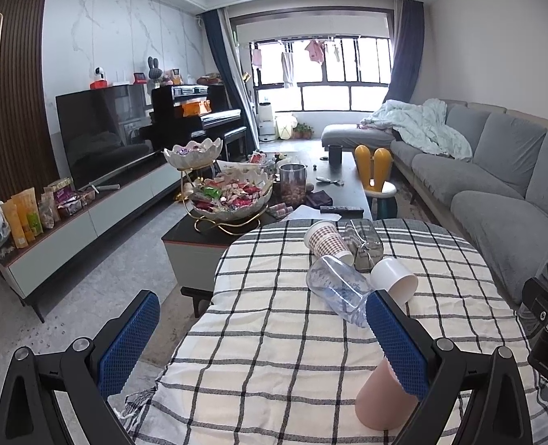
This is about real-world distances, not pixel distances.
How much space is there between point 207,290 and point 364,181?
3.603ft

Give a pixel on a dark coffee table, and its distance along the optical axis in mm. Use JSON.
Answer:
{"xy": [343, 185], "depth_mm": 1116}

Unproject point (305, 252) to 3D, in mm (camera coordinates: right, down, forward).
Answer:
(66, 62, 519)

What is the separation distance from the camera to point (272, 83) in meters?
4.189

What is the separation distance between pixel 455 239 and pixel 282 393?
0.524 m

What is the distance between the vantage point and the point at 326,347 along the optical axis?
0.314 m

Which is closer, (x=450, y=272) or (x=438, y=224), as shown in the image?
(x=450, y=272)

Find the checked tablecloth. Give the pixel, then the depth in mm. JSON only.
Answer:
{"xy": [286, 352], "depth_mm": 311}

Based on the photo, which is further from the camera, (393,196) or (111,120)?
(111,120)

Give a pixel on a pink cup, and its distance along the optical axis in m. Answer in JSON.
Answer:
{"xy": [385, 400], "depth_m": 0.173}

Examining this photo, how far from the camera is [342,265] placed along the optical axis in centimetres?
37.5

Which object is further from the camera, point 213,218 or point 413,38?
point 413,38

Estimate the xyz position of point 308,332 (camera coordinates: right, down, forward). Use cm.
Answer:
(5.2, 16.2, 34.0)

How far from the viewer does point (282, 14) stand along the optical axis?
269.1 cm

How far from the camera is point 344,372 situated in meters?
0.273

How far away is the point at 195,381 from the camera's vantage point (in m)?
0.268

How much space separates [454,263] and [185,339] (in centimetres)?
53.4

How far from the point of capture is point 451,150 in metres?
1.605

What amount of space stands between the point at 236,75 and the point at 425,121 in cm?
255.3

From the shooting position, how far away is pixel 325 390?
0.252 metres
